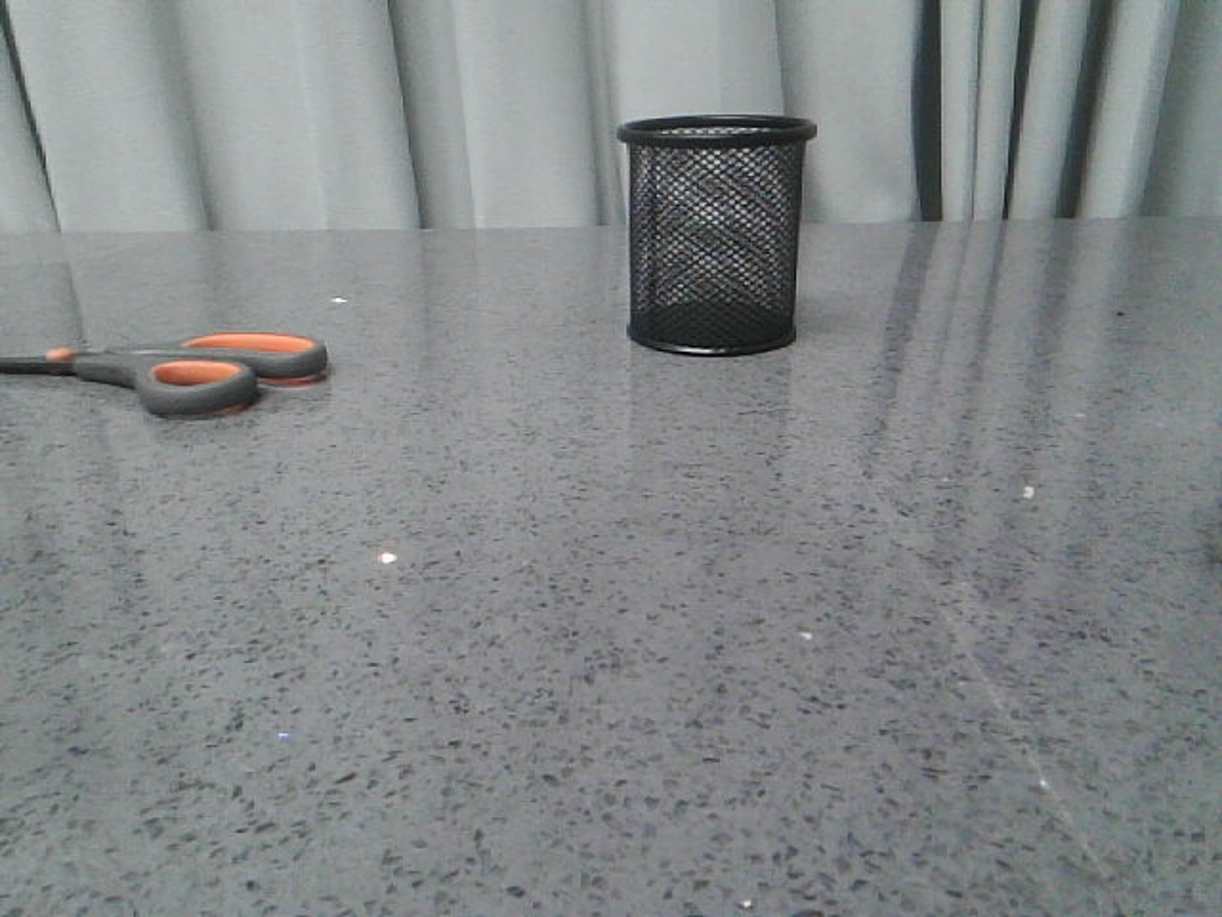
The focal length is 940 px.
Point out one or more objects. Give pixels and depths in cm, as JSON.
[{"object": "grey curtain", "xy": [237, 113], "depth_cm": 71.5}, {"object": "black mesh pen holder", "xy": [716, 237], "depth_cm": 40.4}]
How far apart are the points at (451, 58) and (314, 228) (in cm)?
16.9
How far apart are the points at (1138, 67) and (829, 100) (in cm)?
21.8
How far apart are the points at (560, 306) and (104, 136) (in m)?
0.348
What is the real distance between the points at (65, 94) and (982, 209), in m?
0.672
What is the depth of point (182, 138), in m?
0.683
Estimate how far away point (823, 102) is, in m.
0.718
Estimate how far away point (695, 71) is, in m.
0.662
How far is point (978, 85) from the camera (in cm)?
68.3
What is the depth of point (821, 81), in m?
0.713
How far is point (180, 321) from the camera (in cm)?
73.3
